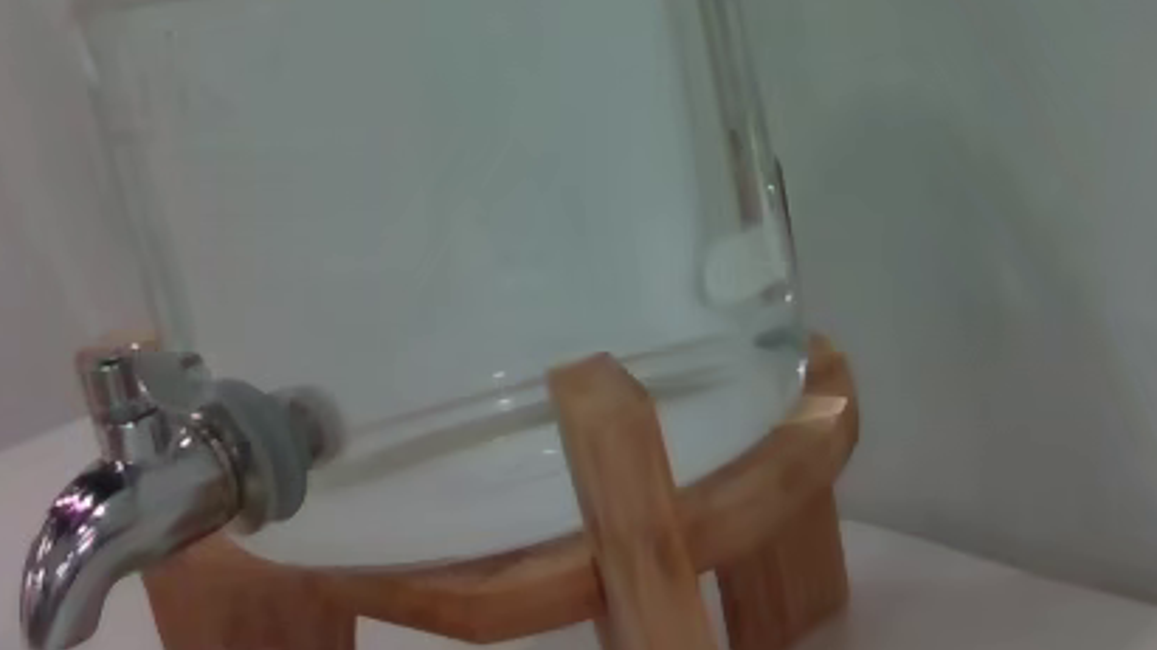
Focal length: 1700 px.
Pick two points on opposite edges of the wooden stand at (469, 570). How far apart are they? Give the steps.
Actual size ≈ 19.4 cm
Edges: (150, 595), (841, 542)
Size in pixels = sqrt((841 - 150)^2 + (595 - 542)^2) = 693 px
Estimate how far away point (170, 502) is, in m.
0.353
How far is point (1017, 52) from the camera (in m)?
0.476
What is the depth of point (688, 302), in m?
0.369
